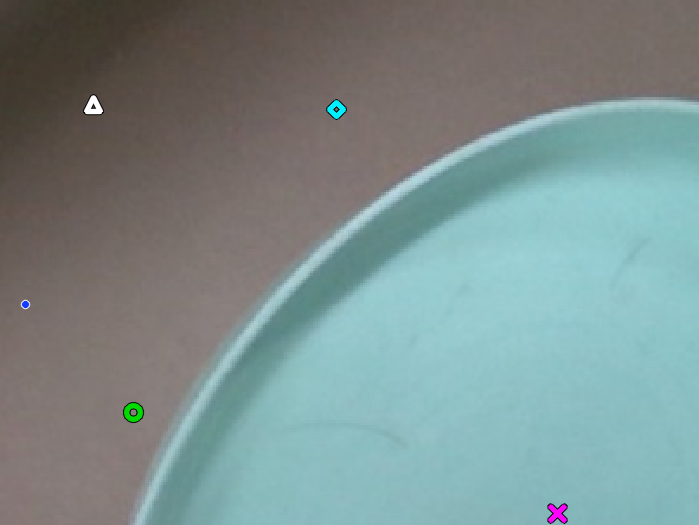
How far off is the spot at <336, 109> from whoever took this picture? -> About 0.431 m.
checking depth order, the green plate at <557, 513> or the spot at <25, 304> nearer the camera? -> The green plate at <557, 513>.
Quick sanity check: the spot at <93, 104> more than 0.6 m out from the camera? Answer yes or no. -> No.
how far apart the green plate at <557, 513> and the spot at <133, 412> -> About 0.257 m.
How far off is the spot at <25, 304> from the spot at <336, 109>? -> About 0.154 m.
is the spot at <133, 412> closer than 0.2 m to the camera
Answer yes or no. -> No.
